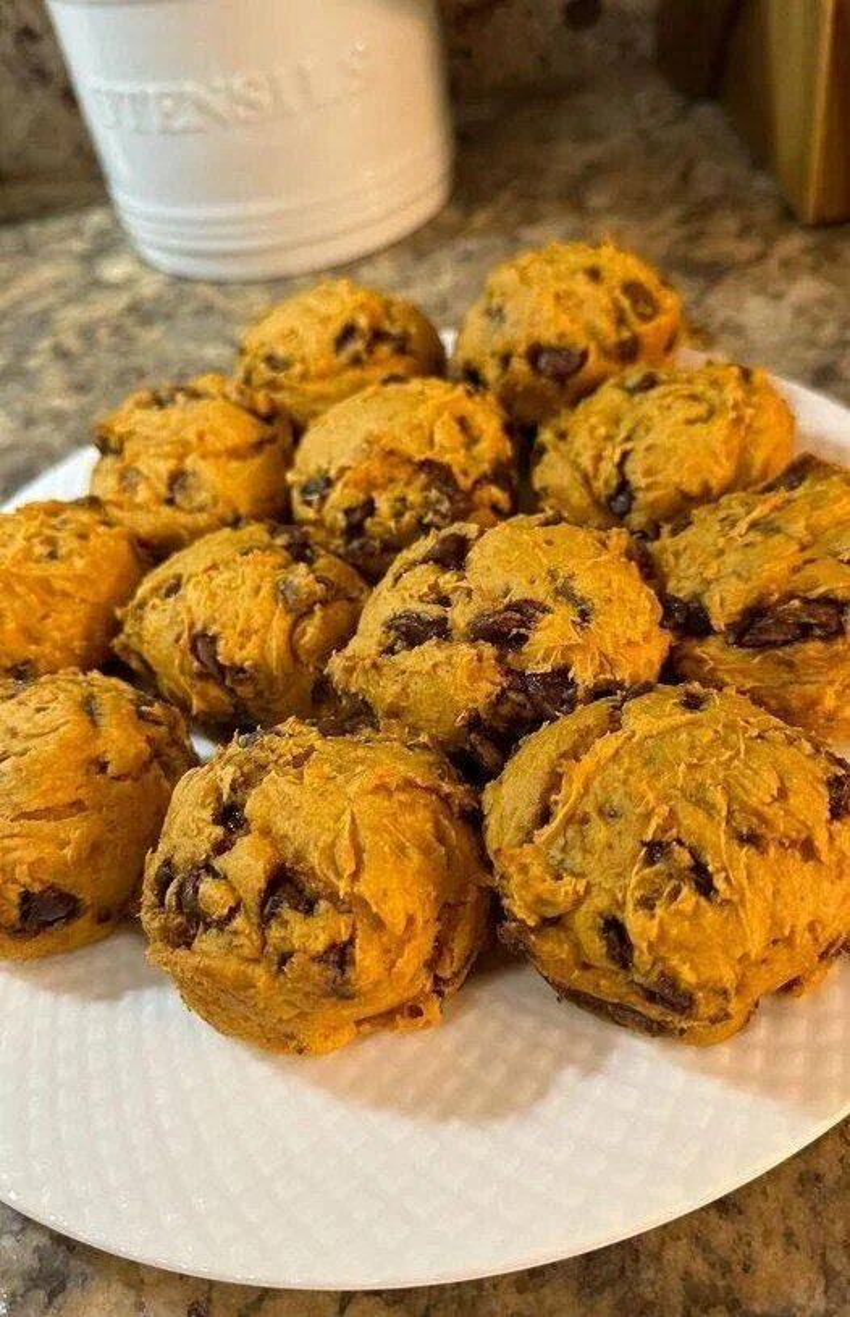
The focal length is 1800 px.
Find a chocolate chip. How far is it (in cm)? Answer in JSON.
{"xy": [508, 624], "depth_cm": 27.5}
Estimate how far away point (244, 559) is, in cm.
30.3
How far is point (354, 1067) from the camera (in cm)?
25.7
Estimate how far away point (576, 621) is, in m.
0.27
